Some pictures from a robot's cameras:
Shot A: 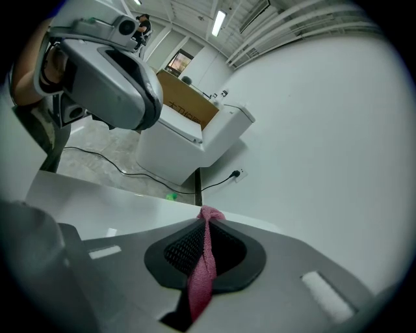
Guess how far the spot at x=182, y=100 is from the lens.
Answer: Roughly 0.751 m.
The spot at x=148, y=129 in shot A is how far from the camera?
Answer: Somewhere near 0.488 m.
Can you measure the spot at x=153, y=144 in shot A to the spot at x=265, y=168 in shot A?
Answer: 0.633 m
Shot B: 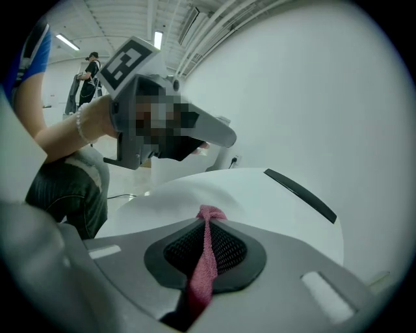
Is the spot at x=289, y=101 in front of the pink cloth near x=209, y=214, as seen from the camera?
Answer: no
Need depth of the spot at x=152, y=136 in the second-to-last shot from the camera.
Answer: Somewhere near 0.510 m.
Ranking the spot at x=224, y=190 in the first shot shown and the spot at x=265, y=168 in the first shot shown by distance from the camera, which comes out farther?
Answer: It's the spot at x=224, y=190 in the first shot shown.
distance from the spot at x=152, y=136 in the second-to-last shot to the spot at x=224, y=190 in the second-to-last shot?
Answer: Somewhere around 0.539 m.
